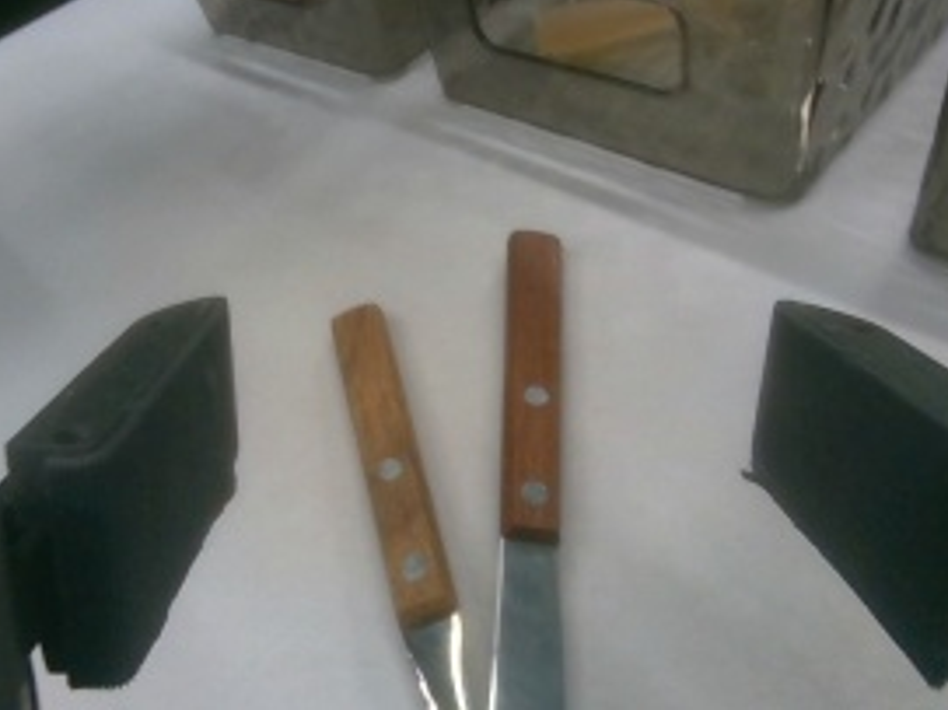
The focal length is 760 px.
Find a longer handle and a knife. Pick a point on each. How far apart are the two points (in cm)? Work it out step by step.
Longer handle: pixel (533, 320), depth ~ 20.8 cm
Knife: pixel (425, 596), depth ~ 16.0 cm
Gap across the image ~ 6.4 cm
Depth gap = 20.8 - 16.0 = 4.8 cm
Total distance = sqrt(gap across the image**2 + depth gap**2) = sqrt(6.4**2 + 4.8**2) = 8.0 cm
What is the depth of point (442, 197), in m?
0.271
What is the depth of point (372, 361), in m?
0.212
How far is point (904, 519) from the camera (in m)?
0.074
